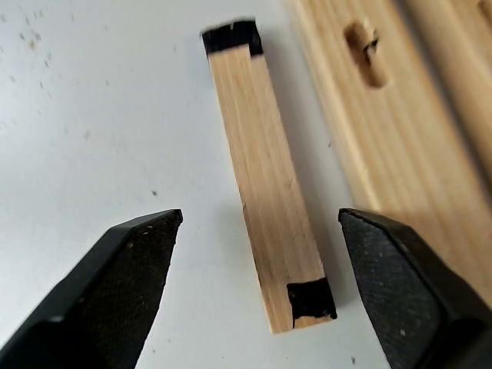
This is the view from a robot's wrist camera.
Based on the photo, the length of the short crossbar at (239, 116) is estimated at 5.5 in.
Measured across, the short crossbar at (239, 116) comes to 1.0 in.
